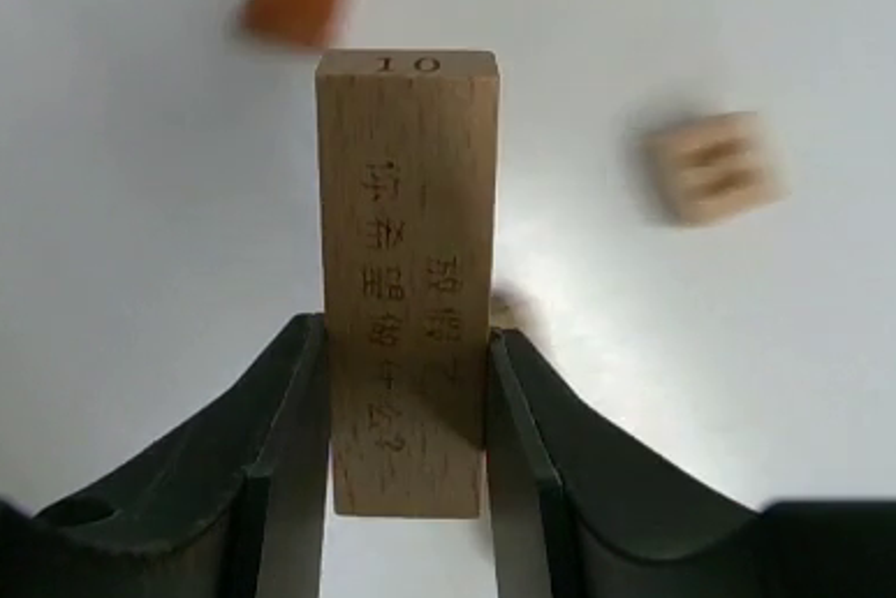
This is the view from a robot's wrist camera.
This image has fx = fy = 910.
What is the distance between the camera and the H-marked cube?
1: 22.7 in 2: 11.6 in
=> 2
Looking at the H-marked cube, how wide is it?
1: 2.1 in 2: 1.4 in
=> 2
